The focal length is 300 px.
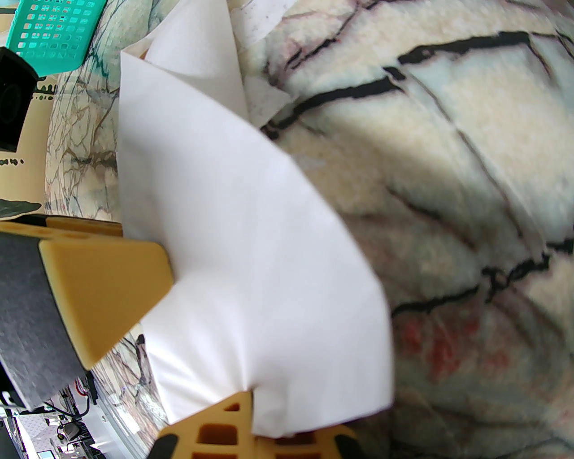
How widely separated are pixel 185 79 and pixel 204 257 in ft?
0.20

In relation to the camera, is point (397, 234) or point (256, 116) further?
point (256, 116)

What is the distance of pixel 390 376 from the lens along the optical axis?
0.199 ft

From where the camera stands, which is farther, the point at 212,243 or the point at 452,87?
the point at 212,243

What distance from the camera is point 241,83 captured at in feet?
0.29

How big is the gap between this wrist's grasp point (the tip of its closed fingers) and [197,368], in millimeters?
31

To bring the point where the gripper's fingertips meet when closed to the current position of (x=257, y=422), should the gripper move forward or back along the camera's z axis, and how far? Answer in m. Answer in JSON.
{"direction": "back", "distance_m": 0.025}

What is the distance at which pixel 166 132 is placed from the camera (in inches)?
3.78

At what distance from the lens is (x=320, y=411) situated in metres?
0.06

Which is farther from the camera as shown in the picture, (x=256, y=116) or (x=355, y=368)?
(x=256, y=116)

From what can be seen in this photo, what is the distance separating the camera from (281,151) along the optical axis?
0.247ft

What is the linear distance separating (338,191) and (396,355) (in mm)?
42

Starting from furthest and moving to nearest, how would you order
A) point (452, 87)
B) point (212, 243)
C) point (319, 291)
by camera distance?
1. point (212, 243)
2. point (319, 291)
3. point (452, 87)

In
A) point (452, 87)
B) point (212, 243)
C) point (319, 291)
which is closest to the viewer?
point (452, 87)

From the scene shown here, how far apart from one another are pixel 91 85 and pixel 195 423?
11.09 inches

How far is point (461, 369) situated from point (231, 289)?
0.220 ft

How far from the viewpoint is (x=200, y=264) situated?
94 millimetres

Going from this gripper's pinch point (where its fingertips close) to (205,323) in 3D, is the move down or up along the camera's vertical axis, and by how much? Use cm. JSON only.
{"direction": "up", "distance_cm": 1.8}

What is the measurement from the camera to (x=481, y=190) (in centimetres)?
4.7

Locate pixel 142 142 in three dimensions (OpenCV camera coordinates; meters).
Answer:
(-0.045, -0.034, 0.105)

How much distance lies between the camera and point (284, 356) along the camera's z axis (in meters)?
0.07

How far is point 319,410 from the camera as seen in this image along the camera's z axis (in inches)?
2.51

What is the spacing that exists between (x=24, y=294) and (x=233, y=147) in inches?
2.72

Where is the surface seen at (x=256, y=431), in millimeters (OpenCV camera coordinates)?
(-1, 49, 62)

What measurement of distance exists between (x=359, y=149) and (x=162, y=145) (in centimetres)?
6.7

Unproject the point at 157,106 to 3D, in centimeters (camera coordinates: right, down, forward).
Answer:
(-3.7, -4.6, 9.9)

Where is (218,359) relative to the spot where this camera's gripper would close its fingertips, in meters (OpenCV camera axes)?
(-0.016, -0.005, 0.007)
